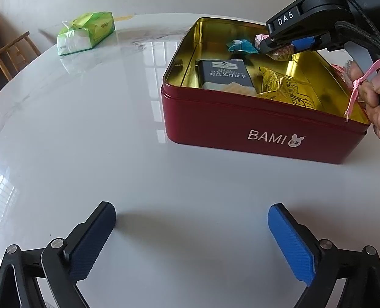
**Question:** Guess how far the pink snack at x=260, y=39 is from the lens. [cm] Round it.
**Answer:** roughly 20 centimetres

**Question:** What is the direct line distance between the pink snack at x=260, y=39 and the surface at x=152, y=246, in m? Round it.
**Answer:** roughly 0.25 metres

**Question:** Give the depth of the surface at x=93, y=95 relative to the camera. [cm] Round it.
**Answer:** roughly 20 centimetres

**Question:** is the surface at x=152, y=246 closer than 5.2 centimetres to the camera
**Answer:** nope

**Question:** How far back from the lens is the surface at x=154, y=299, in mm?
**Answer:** roughly 83 millimetres

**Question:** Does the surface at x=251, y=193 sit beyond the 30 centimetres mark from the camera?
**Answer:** nope

